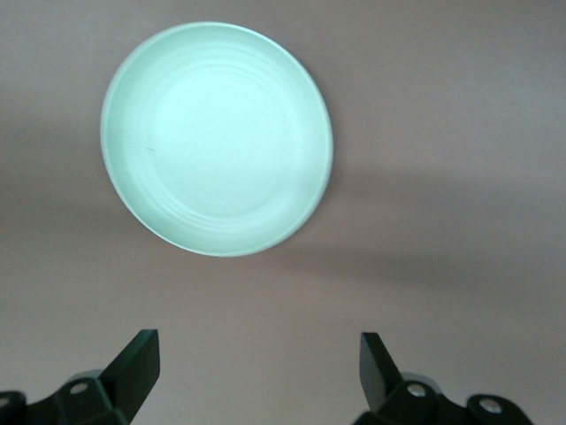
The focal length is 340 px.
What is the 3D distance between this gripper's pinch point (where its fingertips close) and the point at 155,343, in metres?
0.049

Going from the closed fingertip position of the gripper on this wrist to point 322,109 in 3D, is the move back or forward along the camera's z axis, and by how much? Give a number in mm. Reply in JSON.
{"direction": "forward", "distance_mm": 163}

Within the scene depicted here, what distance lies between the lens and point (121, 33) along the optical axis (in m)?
0.334

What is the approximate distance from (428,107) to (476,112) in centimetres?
4.8

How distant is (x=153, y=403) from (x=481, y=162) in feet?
1.664

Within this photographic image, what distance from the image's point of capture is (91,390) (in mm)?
105

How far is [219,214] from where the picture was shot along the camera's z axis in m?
0.376

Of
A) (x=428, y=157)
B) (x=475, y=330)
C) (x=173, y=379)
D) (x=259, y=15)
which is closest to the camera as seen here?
(x=259, y=15)

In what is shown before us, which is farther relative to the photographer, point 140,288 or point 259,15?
point 140,288

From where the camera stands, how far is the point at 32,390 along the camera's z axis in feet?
1.526

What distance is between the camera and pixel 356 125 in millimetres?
350

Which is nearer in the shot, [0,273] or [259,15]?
[259,15]

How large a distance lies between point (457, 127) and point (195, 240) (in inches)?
11.80

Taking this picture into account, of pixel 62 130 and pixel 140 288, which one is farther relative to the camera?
pixel 140 288

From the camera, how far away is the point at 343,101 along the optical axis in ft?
1.128

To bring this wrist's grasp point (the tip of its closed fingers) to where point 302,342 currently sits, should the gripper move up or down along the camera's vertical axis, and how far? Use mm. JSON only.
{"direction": "down", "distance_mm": 100}

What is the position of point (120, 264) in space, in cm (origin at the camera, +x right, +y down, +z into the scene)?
(-19.6, 6.0, 40.6)

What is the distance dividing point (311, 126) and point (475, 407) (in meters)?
0.285

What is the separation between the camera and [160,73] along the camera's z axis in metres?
0.335

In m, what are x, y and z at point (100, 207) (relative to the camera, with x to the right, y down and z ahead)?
(-0.210, -0.007, 0.387)

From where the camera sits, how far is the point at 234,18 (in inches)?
12.87

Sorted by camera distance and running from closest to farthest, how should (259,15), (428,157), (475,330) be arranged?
(259,15)
(428,157)
(475,330)

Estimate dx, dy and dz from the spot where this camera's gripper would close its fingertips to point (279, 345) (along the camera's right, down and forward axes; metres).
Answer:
(0.003, 0.105, 0.263)

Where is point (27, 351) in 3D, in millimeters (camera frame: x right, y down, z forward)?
(-339, 181, 447)

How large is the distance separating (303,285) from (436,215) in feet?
0.551

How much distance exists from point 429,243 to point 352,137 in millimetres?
148

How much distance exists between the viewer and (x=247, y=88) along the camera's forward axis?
340 millimetres
